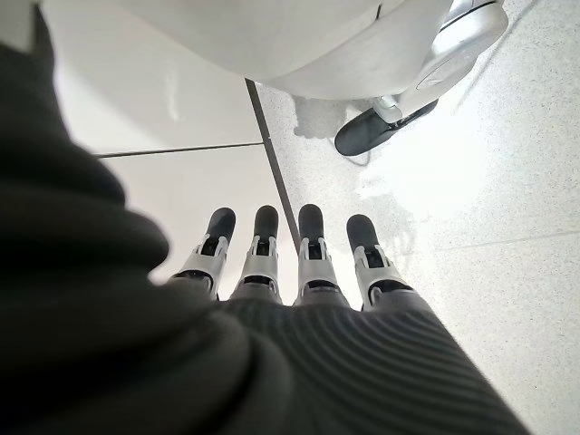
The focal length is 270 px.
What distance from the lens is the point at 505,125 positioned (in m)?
0.424

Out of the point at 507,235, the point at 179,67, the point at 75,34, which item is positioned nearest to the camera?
the point at 75,34

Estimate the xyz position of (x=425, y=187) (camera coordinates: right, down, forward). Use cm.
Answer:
(28.8, -5.9, 49.1)

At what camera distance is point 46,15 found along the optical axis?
209 mm

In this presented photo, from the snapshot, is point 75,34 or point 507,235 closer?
point 75,34

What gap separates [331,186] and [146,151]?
14.69 inches

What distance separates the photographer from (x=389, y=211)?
0.524 metres

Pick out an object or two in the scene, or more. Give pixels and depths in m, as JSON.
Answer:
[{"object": "floor", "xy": [507, 208], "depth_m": 0.454}]

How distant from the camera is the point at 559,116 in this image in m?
0.395

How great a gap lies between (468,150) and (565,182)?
14.6 cm

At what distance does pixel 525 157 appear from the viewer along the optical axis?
0.426m

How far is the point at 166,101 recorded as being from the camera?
0.305 metres

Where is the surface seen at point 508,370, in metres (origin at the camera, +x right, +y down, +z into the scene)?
(0.468, 0.291, 0.514)

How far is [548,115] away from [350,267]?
0.403 metres

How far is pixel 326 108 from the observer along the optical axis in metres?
0.510

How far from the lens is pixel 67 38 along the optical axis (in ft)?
0.722

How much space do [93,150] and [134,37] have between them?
5.76 inches

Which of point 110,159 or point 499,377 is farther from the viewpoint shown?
point 499,377
